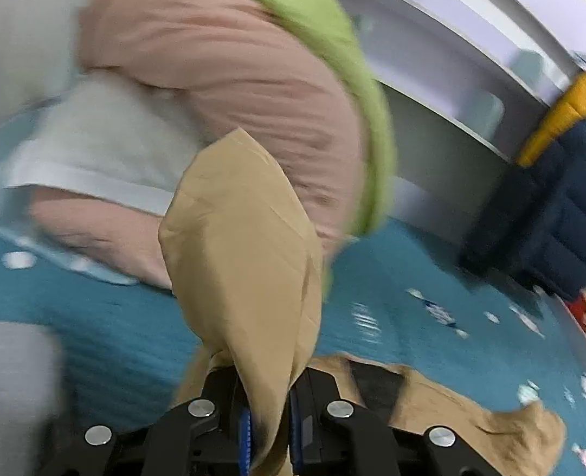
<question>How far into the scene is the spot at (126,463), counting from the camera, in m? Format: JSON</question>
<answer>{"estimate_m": 0.055}</answer>
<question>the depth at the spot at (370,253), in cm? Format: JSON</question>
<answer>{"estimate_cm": 90.0}</answer>
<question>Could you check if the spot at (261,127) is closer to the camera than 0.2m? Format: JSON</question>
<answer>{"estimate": false}</answer>
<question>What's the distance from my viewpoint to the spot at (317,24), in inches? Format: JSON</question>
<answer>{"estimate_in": 18.9}</answer>
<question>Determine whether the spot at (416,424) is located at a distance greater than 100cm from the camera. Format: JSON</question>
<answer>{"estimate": false}</answer>
